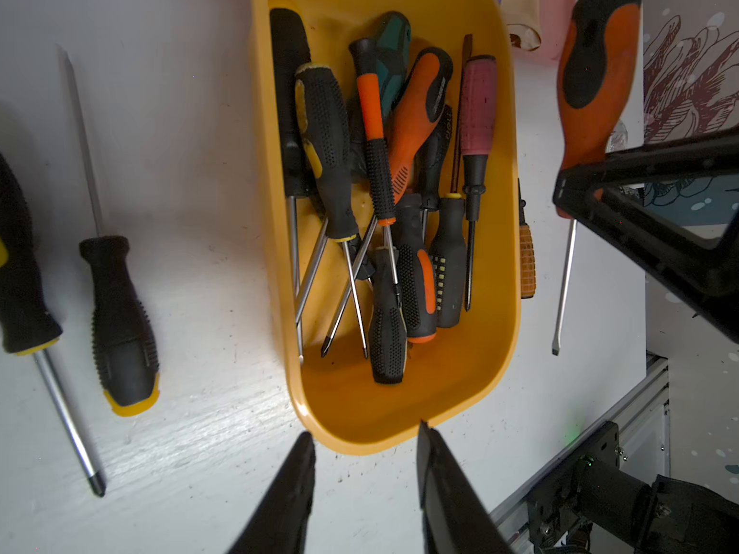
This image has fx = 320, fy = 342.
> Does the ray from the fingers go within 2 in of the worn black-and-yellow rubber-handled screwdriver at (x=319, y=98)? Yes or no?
no
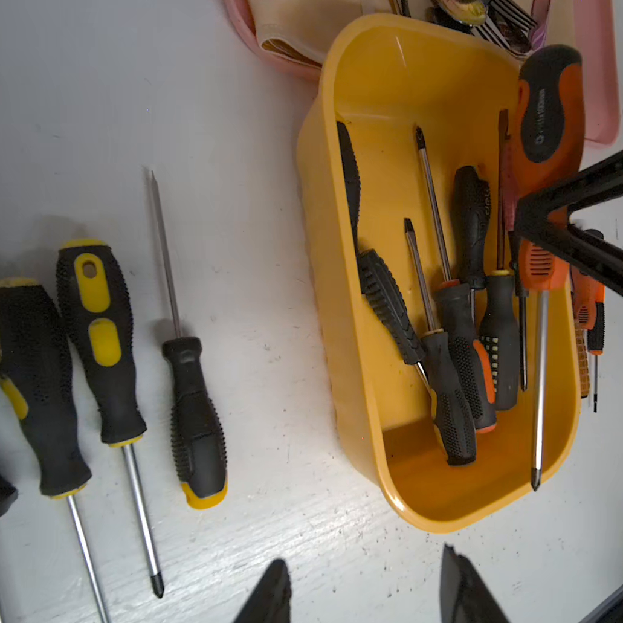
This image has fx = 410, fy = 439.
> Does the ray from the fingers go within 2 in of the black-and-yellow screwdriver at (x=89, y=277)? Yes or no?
no
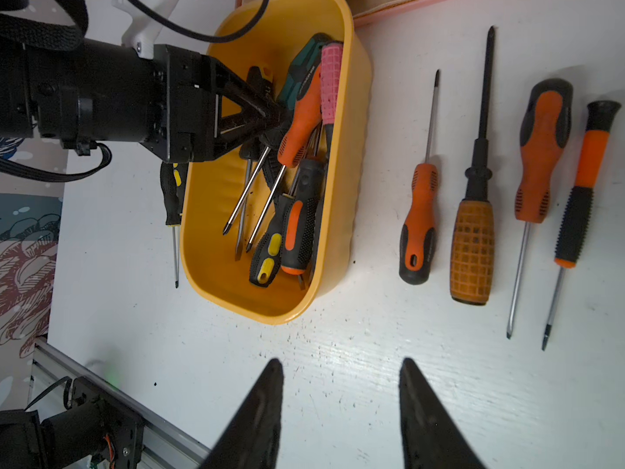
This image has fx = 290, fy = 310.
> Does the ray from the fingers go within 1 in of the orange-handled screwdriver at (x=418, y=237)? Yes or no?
no
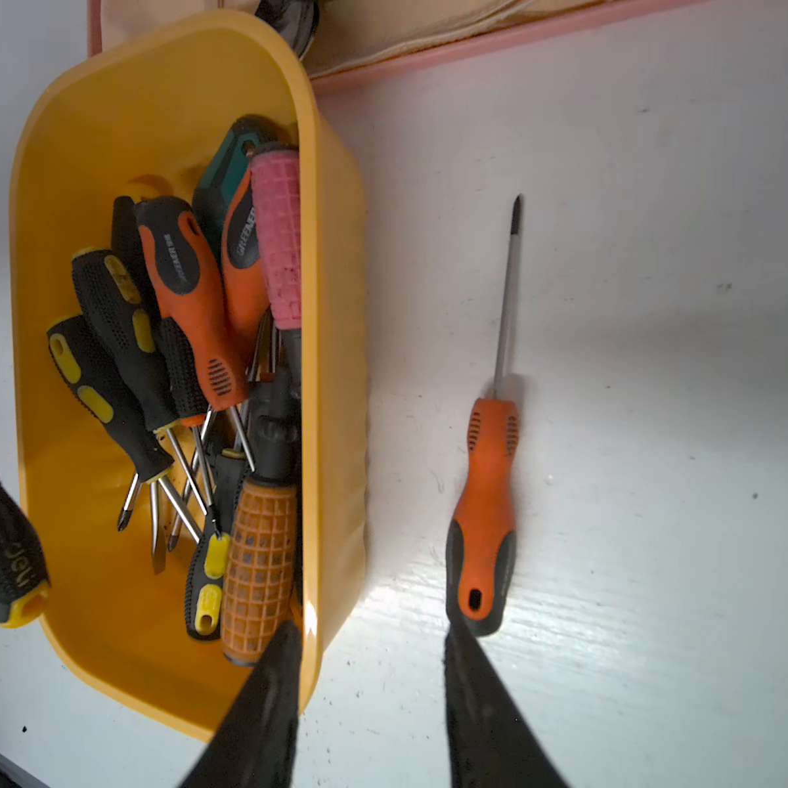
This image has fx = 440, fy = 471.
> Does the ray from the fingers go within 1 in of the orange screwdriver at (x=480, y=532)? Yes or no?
no
